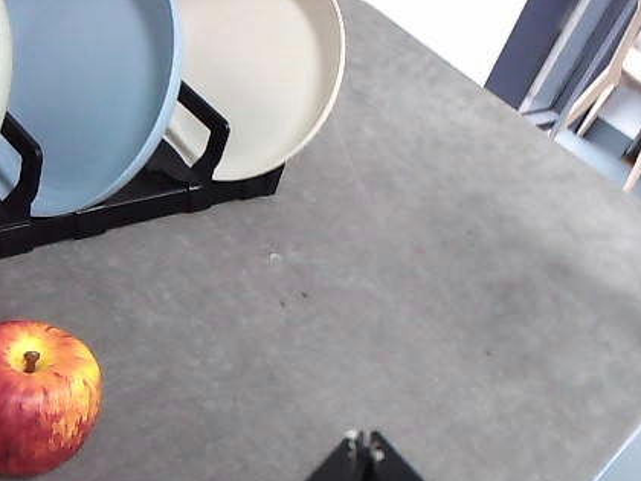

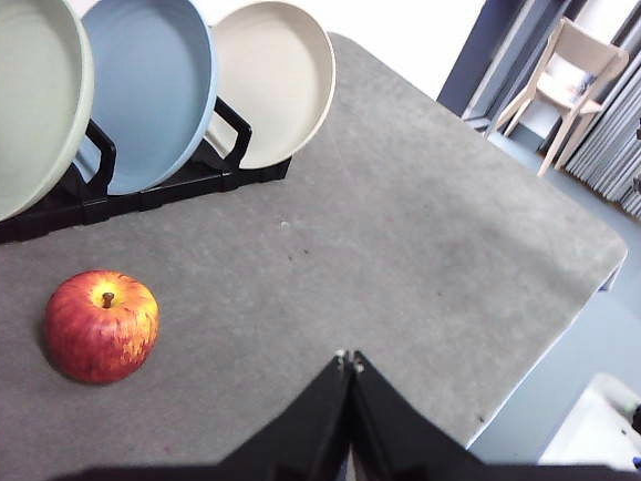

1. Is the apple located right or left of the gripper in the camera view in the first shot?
left
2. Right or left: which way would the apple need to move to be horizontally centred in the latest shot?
right
